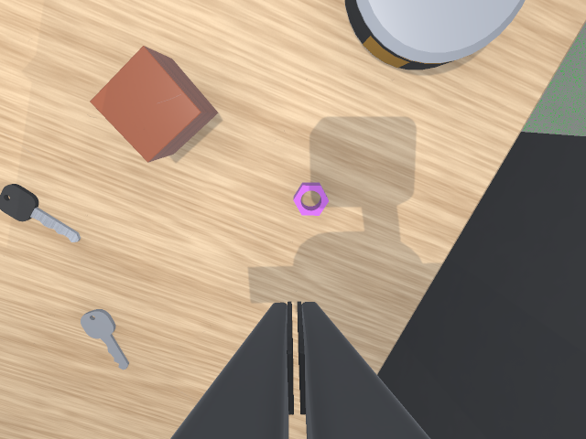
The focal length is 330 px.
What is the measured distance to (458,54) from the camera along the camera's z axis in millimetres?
161

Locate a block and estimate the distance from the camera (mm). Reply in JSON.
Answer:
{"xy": [154, 104], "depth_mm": 163}

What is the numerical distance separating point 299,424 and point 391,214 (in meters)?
0.191

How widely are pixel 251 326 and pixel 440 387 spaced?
0.548 meters

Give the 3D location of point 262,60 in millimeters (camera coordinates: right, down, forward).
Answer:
(-18, -92, 192)

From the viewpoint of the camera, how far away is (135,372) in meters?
0.260

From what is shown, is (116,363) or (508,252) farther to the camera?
(508,252)

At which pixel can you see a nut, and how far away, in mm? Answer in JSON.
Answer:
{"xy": [312, 208], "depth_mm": 212}

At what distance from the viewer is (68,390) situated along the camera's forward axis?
0.873 feet

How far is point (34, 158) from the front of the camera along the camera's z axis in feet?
0.691

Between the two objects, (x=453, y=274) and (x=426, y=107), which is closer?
(x=426, y=107)

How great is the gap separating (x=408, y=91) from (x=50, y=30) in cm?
20.9

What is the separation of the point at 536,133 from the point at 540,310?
1.135 ft

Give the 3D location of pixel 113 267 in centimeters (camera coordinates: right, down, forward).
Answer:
(-12.6, 3.4, 23.3)

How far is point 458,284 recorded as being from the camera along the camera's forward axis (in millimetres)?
690

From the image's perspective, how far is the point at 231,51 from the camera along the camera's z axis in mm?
191

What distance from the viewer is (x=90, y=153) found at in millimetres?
209

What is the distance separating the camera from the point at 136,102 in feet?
0.535

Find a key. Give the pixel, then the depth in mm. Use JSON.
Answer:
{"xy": [28, 209], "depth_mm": 217}

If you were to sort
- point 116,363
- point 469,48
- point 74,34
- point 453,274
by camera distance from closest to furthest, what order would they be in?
1. point 469,48
2. point 74,34
3. point 116,363
4. point 453,274
